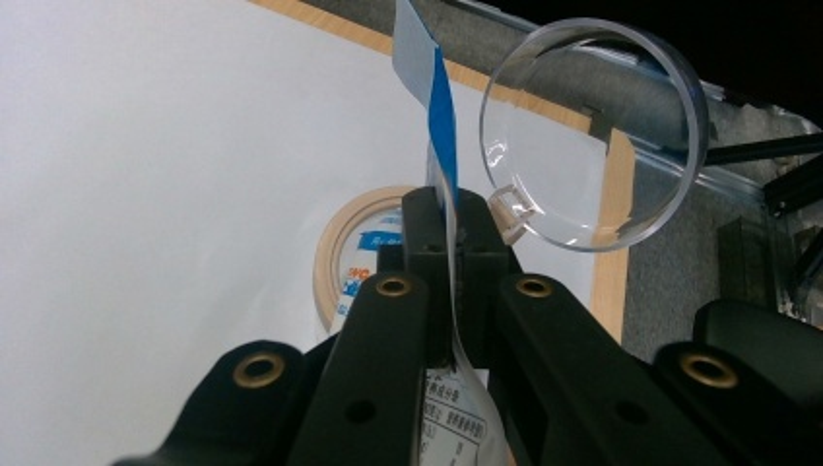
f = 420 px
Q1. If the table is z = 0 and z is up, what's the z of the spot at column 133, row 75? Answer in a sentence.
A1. It's 0.0cm up.

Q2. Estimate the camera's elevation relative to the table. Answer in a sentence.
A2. It's 25.3cm up.

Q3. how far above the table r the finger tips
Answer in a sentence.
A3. The drop is 15.6cm.

